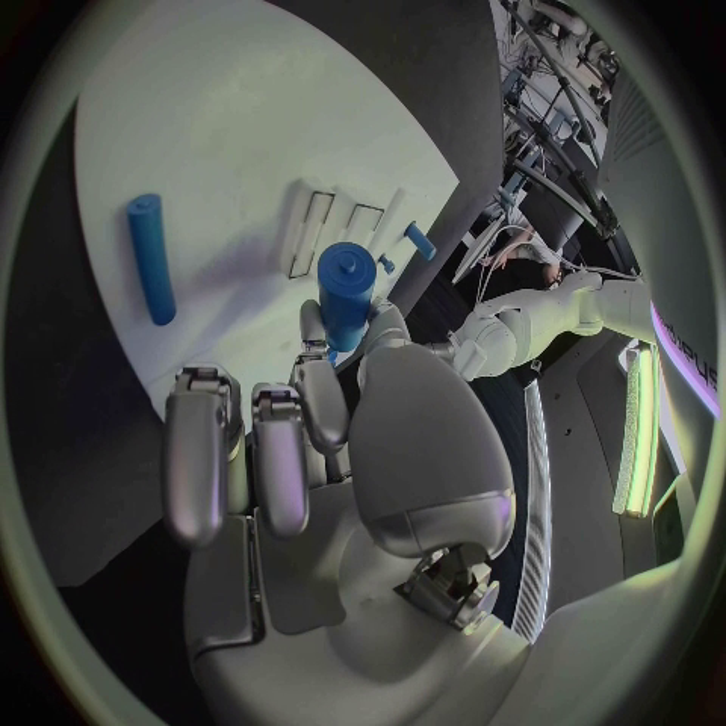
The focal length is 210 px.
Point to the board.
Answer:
[229,136]

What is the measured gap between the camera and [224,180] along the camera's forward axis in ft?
0.224

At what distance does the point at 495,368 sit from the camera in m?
0.315

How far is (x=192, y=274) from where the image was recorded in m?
0.085

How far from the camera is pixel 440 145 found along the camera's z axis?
16.1 centimetres

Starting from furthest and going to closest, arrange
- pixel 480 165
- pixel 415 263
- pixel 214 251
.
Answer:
pixel 415 263, pixel 480 165, pixel 214 251

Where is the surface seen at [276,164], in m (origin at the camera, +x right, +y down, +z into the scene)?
(-0.042, -0.082, 0.082)

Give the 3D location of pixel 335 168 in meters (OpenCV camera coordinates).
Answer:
(-0.015, -0.100, 0.109)

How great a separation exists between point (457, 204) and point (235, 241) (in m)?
0.398

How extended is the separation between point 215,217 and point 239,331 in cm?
8.5

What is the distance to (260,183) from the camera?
0.274 ft

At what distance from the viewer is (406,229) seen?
23.1 centimetres

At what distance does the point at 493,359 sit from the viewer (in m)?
0.308

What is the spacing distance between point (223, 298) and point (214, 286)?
0.039 ft

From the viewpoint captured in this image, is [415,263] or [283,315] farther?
[415,263]

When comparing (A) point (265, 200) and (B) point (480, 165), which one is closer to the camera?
(A) point (265, 200)

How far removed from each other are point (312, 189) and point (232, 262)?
2.28 inches

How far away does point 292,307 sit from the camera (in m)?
0.185
